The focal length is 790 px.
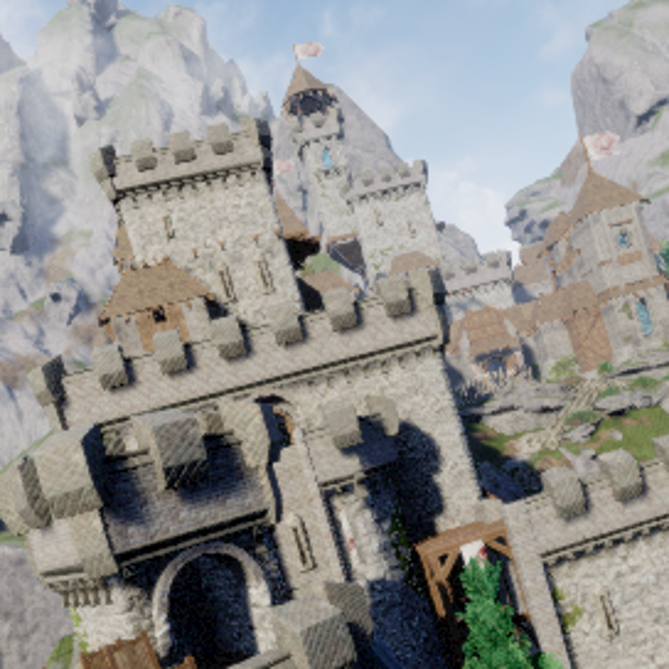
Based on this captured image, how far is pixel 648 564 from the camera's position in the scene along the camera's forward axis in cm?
3556

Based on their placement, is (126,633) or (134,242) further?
(134,242)

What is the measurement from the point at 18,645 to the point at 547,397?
57.0 meters

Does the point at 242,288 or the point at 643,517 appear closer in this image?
the point at 643,517

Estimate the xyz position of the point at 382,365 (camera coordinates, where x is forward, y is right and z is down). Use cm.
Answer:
(4263, 275, 192)

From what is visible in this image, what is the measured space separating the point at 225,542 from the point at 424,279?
23.4 metres

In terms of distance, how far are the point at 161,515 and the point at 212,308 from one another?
34.1m

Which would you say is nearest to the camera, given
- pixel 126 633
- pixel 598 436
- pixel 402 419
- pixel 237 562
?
pixel 126 633

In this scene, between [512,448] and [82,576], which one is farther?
[512,448]

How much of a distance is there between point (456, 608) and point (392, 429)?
10.6m

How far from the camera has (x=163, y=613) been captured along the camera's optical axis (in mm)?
21179

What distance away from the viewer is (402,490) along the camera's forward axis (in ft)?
136

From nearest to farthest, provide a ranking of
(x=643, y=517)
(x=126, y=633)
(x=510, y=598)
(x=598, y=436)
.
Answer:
(x=126, y=633), (x=643, y=517), (x=510, y=598), (x=598, y=436)

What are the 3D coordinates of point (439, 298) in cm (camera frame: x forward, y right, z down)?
(4313, 584, -164)

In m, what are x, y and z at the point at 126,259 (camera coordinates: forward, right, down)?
(68.57, -16.60, -5.44)

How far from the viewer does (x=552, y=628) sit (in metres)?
34.2

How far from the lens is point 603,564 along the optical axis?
35.4m

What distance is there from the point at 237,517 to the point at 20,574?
6279 centimetres

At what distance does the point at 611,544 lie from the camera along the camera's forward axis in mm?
35270

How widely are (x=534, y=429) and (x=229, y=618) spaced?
180ft

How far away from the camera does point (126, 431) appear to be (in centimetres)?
4122

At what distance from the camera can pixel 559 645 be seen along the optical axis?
3409 cm

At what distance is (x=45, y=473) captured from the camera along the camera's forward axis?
2081 centimetres
